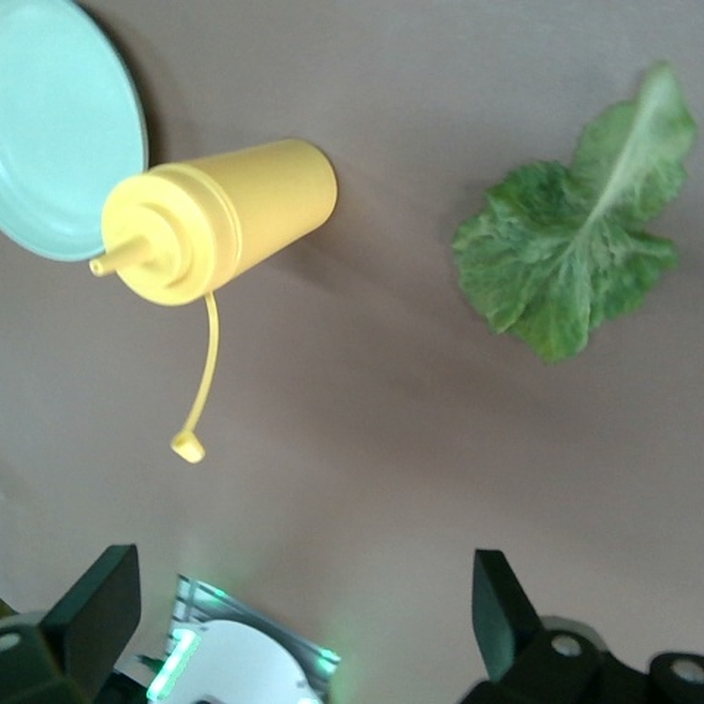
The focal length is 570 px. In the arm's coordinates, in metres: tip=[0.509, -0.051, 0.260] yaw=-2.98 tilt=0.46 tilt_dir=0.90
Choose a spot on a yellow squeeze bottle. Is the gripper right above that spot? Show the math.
Yellow squeeze bottle: pixel (185, 223)
Going straight down, the gripper lands at: (462, 293)
Offset right in the picture ≈ -0.101 m
Offset up in the picture ≈ 0.071 m
Picture right, in the arm's axes = (cos(yaw), sin(yaw)) = (cos(-2.98), sin(-2.98)) = (-0.987, -0.161)
Picture up, in the arm's axes = (-sin(yaw), cos(yaw)) = (0.161, -0.987)
Move = offset right × picture right + offset up × picture up = -0.101 × (-0.987, -0.161) + 0.071 × (0.161, -0.987) = (0.111, -0.054) m
Target = tip + move = (0.509, -0.051) + (0.111, -0.054) = (0.620, -0.105) m
Length of the move = √(0.111² + (-0.054)²) = 0.123 m
Lined up (within 0.02 m)? 0.123 ≥ 0.02, so no
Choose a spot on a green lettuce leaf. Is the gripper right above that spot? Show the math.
Green lettuce leaf: pixel (556, 257)
Going straight down, the gripper lands at: (462, 293)
Offset right in the picture ≈ 0.057 m
Offset up in the picture ≈ 0.033 m
Picture right, in the arm's axes = (cos(yaw), sin(yaw)) = (cos(-2.98), sin(-2.98)) = (-0.987, -0.161)
Picture up, in the arm's axes = (-sin(yaw), cos(yaw)) = (0.161, -0.987)
Move = offset right × picture right + offset up × picture up = 0.057 × (-0.987, -0.161) + 0.033 × (0.161, -0.987) = (-0.051, -0.042) m
Target = tip + move = (0.509, -0.051) + (-0.051, -0.042) = (0.458, -0.093) m
Length of the move = √((-0.051)² + (-0.042)²) = 0.066 m
Lined up (within 0.02 m)? 0.066 ≥ 0.02, so no
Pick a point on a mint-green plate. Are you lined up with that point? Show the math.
Mint-green plate: pixel (38, 106)
Going straight down, the gripper lands at: (462, 293)
Offset right in the picture ≈ -0.338 m
Offset up in the picture ≈ 0.119 m
Picture right, in the arm's axes = (cos(yaw), sin(yaw)) = (cos(-2.98), sin(-2.98)) = (-0.987, -0.161)
Picture up, in the arm's axes = (-sin(yaw), cos(yaw)) = (0.161, -0.987)
Move = offset right × picture right + offset up × picture up = -0.338 × (-0.987, -0.161) + 0.119 × (0.161, -0.987) = (0.353, -0.063) m
Target = tip + move = (0.509, -0.051) + (0.353, -0.063) = (0.862, -0.114) m
Length of the move = √(0.353² + (-0.063)²) = 0.359 m
Lined up (within 0.02 m)? 0.359 ≥ 0.02, so no
